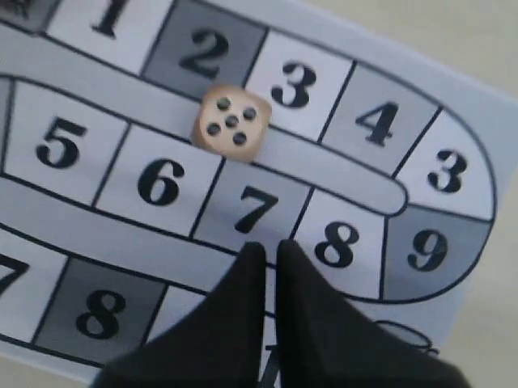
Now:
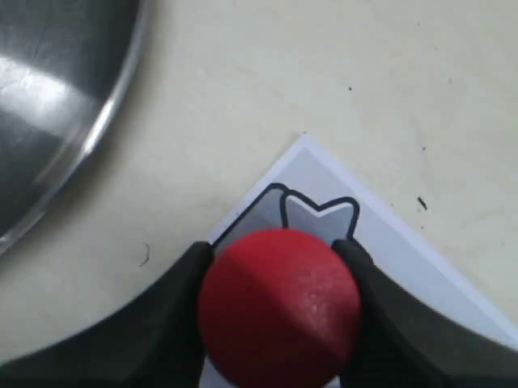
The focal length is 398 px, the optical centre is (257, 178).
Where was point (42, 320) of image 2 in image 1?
out of view
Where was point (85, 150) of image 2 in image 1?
out of view
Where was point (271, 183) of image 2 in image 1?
out of view
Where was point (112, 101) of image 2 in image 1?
out of view
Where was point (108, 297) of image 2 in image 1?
out of view
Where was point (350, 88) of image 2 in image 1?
out of view
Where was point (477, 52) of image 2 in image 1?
out of view
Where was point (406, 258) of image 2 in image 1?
out of view
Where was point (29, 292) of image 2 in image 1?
out of view
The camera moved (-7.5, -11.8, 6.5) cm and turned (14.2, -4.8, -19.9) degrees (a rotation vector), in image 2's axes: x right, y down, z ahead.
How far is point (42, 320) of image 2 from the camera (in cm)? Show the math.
Match in image 1: out of view, so can't triangulate
Estimated depth ~ 13.8 cm
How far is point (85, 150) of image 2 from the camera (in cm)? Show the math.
Match in image 1: out of view, so can't triangulate
Estimated depth ~ 13.4 cm
